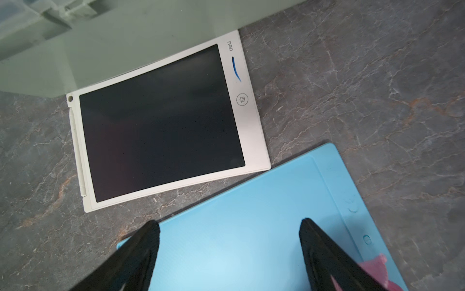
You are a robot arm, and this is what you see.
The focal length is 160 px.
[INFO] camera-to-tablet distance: 20.7 centimetres.
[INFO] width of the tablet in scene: 15.4 centimetres.
